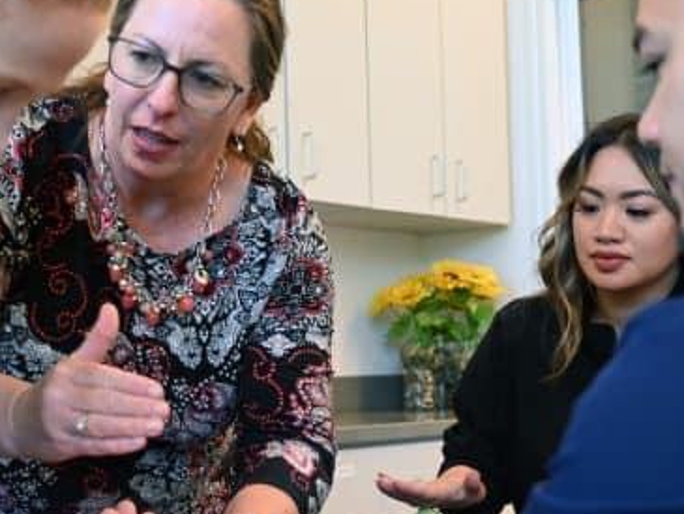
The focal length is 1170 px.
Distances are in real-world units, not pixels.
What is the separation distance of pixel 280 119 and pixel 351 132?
0.94 ft

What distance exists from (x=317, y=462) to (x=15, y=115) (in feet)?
1.95

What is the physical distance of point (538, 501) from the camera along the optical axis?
640mm

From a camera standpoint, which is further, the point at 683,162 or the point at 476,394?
the point at 476,394

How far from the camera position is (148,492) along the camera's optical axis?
1375mm

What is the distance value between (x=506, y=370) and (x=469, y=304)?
1466 millimetres

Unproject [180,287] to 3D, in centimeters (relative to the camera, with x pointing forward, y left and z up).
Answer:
(139, 19, -4)

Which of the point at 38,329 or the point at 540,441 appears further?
the point at 540,441

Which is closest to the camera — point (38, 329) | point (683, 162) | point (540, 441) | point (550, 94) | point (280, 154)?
point (683, 162)

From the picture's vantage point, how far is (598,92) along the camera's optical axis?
3886 mm

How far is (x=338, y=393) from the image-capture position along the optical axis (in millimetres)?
3591

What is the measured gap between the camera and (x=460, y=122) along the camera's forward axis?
147 inches

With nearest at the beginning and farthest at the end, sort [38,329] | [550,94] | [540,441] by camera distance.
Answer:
1. [38,329]
2. [540,441]
3. [550,94]

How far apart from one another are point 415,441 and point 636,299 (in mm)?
1223

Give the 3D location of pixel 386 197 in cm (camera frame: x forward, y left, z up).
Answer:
(343, -13, 17)

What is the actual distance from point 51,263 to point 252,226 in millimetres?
254

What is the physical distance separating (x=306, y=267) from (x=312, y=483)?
279mm

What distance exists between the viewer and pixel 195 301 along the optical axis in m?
1.39

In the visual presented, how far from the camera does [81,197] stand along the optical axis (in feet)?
4.44

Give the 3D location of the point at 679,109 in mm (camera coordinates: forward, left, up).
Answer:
(772, -220, 96)

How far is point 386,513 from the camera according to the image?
308 cm

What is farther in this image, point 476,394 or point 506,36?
point 506,36

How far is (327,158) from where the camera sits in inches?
127
